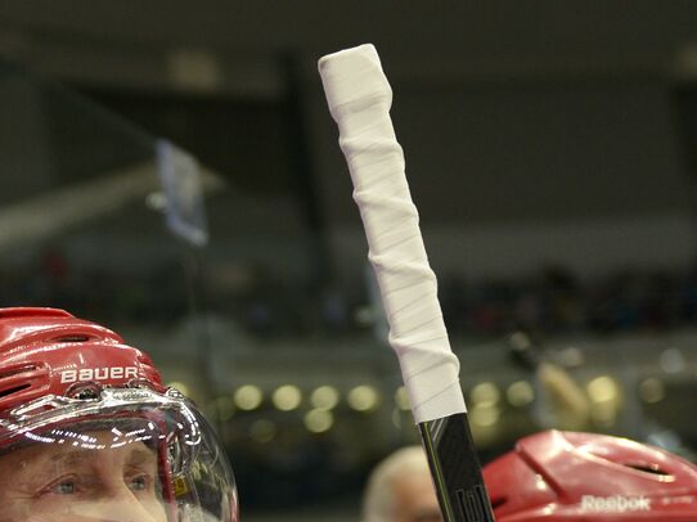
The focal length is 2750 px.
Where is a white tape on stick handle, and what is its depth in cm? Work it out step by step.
Position in the image: (394, 229)
Edges: (347, 48), (443, 417)
Span in the image = √((443 − 347)² + (417 − 48)²) = 381 px
True span ≈ 24.5 cm
Distance = focal length × true span / span in the image = 2750 × 24.5 / 381 = 176.8 cm
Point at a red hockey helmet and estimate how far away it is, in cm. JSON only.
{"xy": [7, 412], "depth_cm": 185.8}
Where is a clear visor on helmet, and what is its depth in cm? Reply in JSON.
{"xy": [71, 491], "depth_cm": 188.5}
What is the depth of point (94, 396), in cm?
187.8
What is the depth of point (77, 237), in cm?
363.7
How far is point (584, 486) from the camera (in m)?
2.354
